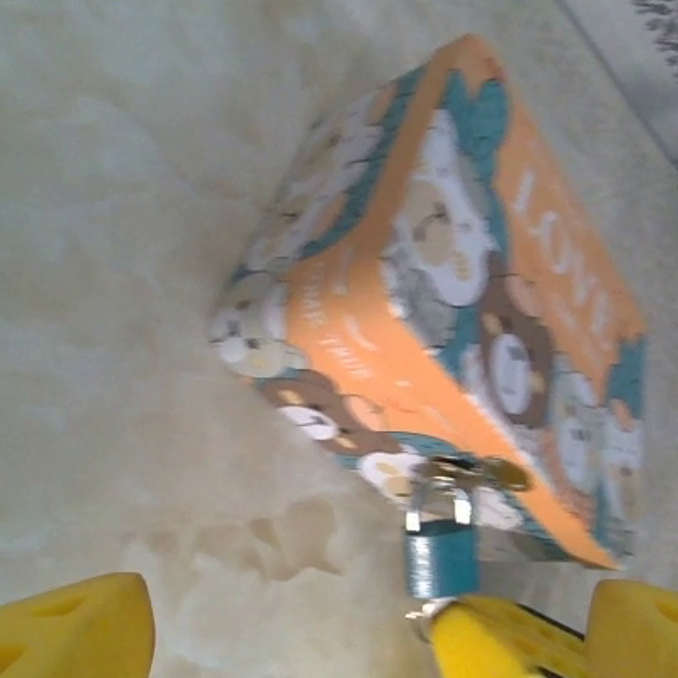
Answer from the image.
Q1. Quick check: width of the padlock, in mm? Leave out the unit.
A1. 23

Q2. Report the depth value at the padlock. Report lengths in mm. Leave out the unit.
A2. 224

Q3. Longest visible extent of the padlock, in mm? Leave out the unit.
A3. 46

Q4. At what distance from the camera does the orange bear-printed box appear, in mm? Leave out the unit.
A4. 174

